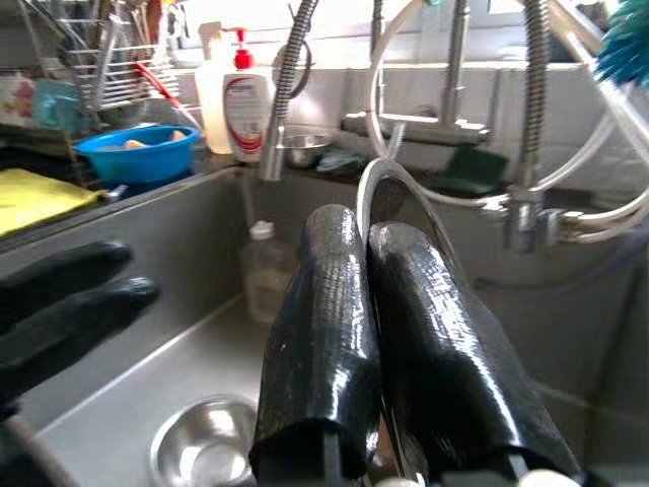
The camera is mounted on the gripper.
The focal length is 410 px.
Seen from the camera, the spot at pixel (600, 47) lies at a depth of 294 millimeters.
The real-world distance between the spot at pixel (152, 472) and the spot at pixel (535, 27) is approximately 510 millimeters.
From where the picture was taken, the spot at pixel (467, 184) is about 457 millimeters away.
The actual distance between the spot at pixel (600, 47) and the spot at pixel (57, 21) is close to 706 millimeters.
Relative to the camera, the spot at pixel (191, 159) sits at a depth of 617 millimeters.
